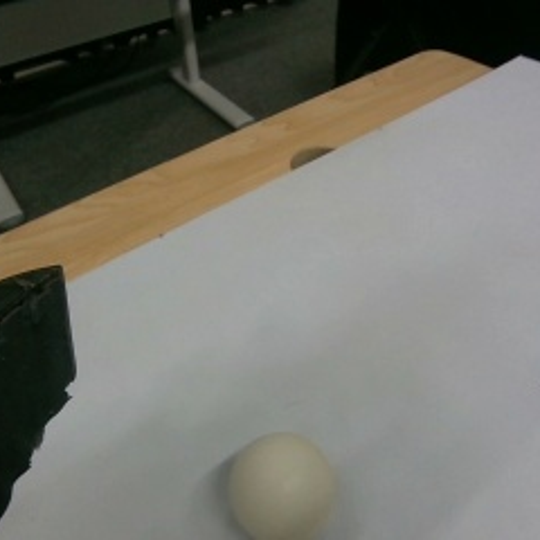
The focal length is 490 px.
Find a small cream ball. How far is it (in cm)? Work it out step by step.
Pixel: (280, 484)
Endpoints: (226, 486), (336, 486)
Size in pixels = 336 − 226 = 110 px
Real size ≈ 4.0 cm
Distance = focal length × real size ÷ size in pixels = 490 × 4.0 ÷ 110 = 17.8 cm
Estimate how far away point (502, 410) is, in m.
0.225
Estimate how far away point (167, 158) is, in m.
1.469
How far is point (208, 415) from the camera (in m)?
0.227
